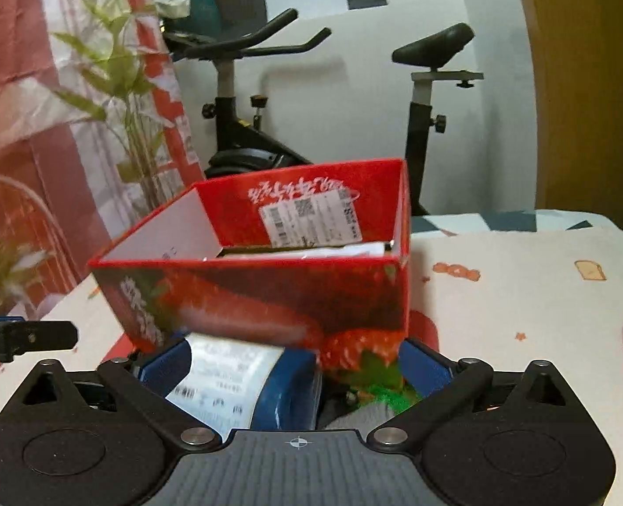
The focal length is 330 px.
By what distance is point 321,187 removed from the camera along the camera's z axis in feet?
1.359

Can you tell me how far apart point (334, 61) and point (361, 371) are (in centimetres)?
111.0

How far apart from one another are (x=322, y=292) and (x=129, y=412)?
16.3cm

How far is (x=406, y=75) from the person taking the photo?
0.994m

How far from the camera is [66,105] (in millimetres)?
479

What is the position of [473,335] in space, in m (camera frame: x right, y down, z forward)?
(0.156, 0.078, 0.281)

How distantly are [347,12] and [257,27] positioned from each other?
1.375ft

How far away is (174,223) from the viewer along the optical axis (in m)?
0.419

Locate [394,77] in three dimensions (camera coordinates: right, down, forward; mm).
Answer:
(295, -618, 1009)

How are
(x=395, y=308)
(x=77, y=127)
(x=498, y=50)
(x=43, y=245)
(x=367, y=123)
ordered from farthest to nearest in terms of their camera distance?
(x=367, y=123), (x=498, y=50), (x=77, y=127), (x=43, y=245), (x=395, y=308)

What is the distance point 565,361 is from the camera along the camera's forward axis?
0.219m

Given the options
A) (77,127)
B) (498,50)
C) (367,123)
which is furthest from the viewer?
(367,123)

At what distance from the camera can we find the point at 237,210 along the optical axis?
465mm

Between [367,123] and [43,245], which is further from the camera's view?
[367,123]

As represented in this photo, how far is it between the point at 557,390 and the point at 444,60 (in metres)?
0.842

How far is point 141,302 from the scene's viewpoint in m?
0.277

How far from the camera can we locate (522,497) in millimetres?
33

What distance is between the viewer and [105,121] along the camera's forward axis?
0.590 m

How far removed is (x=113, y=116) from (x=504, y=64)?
0.982 m

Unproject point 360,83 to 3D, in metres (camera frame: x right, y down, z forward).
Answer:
(0.178, -0.604, 1.052)

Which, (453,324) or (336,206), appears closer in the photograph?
(453,324)

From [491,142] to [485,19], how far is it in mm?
420
